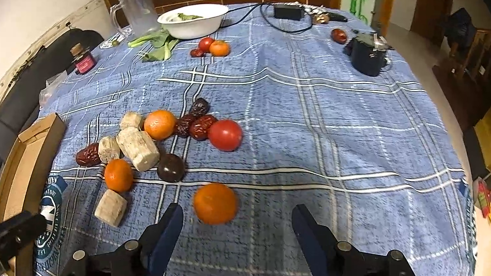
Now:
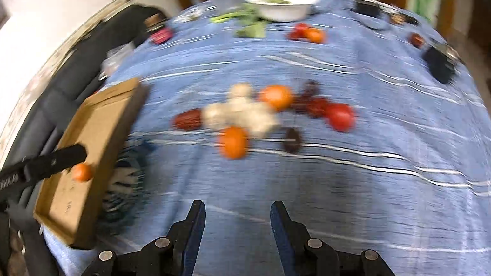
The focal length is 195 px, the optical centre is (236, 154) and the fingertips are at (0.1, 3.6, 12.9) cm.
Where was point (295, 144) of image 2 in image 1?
[174, 172]
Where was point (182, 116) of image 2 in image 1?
[84, 152]
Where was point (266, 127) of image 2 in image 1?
[143, 158]
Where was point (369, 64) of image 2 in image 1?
[273, 69]
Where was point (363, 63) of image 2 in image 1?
[266, 69]
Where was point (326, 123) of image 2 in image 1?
[212, 144]
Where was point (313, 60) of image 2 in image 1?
[209, 75]
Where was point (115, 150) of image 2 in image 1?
[40, 188]
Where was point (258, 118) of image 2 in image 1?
[136, 149]
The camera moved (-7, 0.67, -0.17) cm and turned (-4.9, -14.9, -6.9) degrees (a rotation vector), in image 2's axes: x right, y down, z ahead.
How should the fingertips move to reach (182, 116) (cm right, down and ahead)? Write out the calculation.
Same point in image 1: (84, 152)
Lens distortion: too large to triangulate
Estimated depth ≈ 23.2 cm
Right of the camera ≈ -6.7 cm
Down from the camera ≈ -4.7 cm
Offset = (right, down, depth) - fingertips = (-6.7, -4.7, 23.2) - (0.1, 3.6, 12.9) = (-6.8, -8.3, 10.3) cm
Is that point where the fingertips would close? no
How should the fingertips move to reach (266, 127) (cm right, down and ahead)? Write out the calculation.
Same point in image 1: (143, 158)
Lens distortion: too large to triangulate
Estimated depth ≈ 18.4 cm
Right of the camera = (x - centre x) × depth / focal length = (266 - 236) × 18.4 / 195 = 2.8 cm
Down from the camera = (y - centre y) × depth / focal length = (127 - 154) × 18.4 / 195 = -2.5 cm
Offset = (right, down, depth) - fingertips = (2.8, -2.5, 18.4) - (0.1, 3.6, 12.9) = (2.7, -6.1, 5.5) cm
Is that point where the fingertips would close? no
